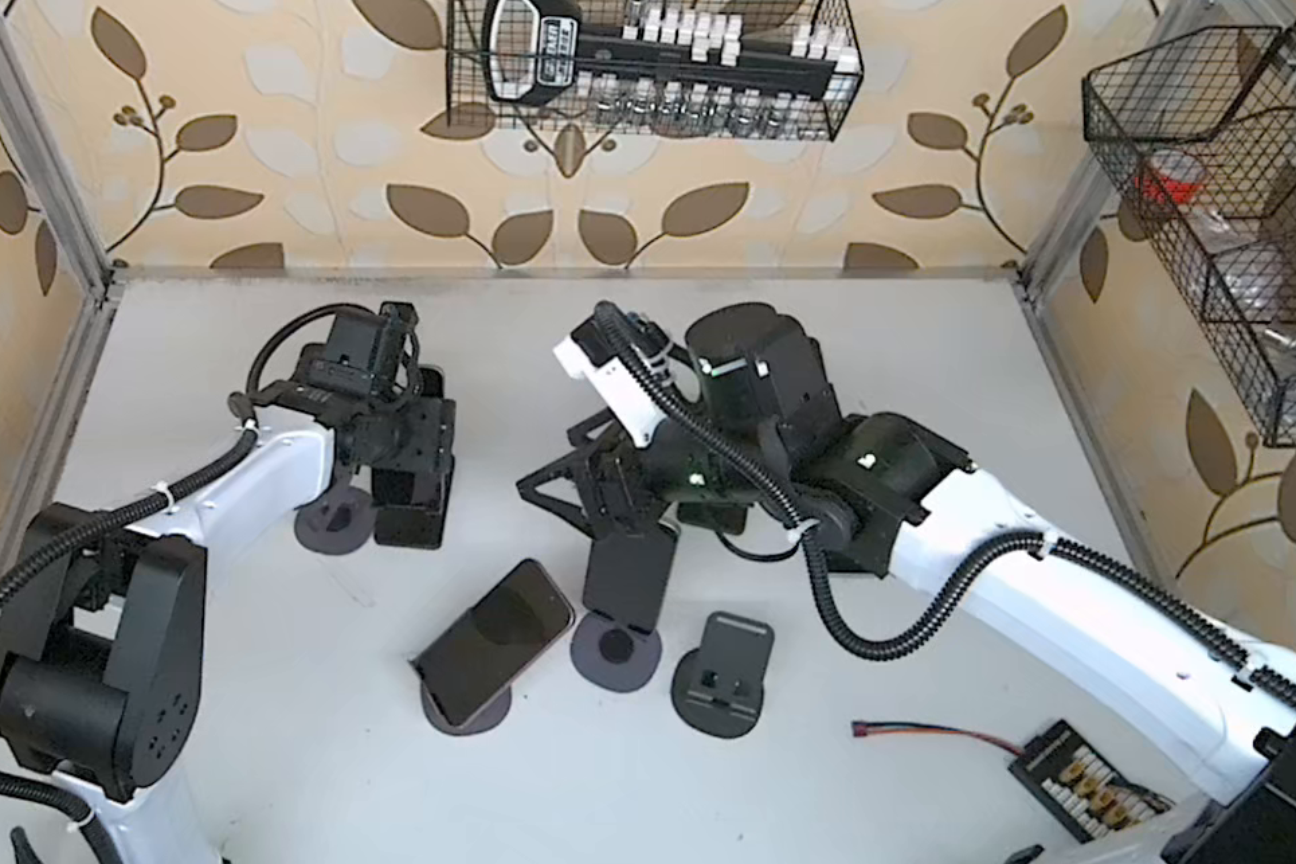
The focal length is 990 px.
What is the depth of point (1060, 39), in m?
1.016
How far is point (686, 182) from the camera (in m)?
1.157
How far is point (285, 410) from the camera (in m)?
0.678
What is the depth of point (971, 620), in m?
0.521
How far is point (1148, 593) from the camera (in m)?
0.463
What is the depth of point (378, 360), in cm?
76.9
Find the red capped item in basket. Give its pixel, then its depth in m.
(1175, 176), 0.894 m
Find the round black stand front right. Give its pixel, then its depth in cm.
(719, 684), 84.3 cm
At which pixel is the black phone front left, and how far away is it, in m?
(468, 664), 0.852 m
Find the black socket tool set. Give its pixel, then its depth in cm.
(696, 65), 83.9 cm
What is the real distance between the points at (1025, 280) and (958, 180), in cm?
18.5
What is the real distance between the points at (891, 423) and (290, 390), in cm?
40.0
